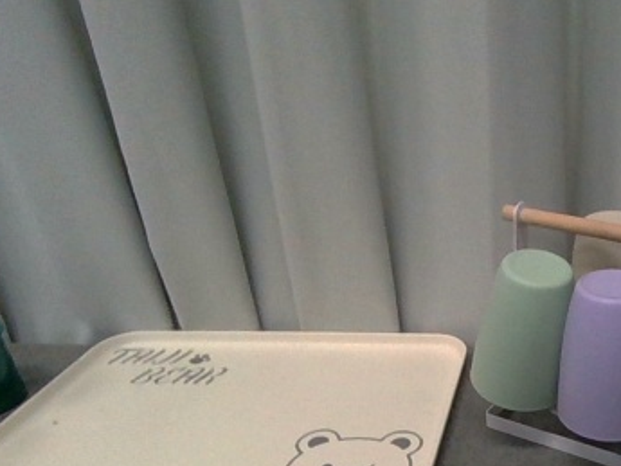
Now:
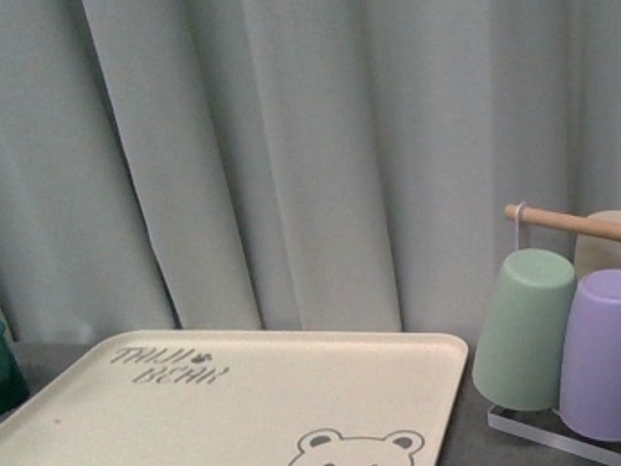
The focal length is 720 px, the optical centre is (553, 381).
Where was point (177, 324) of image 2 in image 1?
[175, 325]
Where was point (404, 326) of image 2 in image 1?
[402, 327]
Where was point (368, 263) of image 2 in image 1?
[366, 264]
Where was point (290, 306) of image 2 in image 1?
[288, 307]
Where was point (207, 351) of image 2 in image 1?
[205, 352]
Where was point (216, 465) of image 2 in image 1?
[214, 465]
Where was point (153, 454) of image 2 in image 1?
[151, 455]
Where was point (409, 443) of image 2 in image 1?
[407, 444]
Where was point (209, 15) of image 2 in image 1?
[207, 16]
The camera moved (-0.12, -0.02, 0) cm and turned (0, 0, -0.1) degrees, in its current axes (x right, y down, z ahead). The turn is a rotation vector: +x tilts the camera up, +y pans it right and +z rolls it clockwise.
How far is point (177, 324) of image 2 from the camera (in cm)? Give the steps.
Same point in image 1: (175, 325)
Lens distortion: small
Without the rotation = (175, 325) rotated by (0, 0, 0.1) degrees = (175, 324)
Shift in x = 175 − 177 = -2 px, too small to triangulate
Depth ≈ 75.8 cm
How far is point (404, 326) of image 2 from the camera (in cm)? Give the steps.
Same point in image 1: (402, 327)
Lens distortion: small
Without the rotation = (402, 327) rotated by (0, 0, 0.1) degrees = (402, 327)
Shift in x = 402 − 404 = -2 px, too small to triangulate
Depth ≈ 75.7 cm
